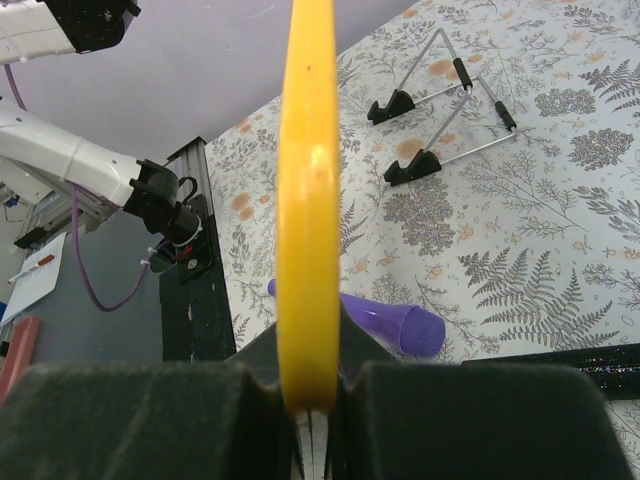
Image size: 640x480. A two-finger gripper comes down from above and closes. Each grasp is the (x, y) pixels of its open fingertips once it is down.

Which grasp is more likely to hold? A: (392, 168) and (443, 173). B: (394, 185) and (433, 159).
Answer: A

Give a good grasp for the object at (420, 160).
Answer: [[381, 182], [444, 158]]

